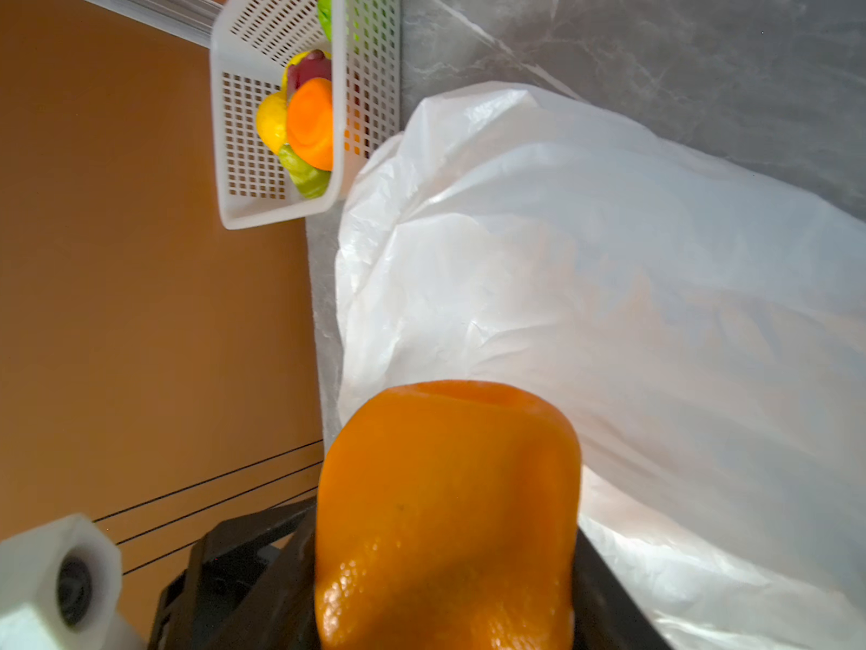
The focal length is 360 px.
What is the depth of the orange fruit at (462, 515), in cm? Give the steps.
Actual size ≈ 5.0 cm
Edges: (317, 513), (576, 518)
Apparent size = √((576 − 317)² + (518 − 513)²) = 259 px
Distance from the camera = focal length × actual size ÷ apparent size = 360 × 5.0 ÷ 259 = 6.9 cm
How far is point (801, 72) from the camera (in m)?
0.194
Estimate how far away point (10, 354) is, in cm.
39.8
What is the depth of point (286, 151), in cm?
42.4
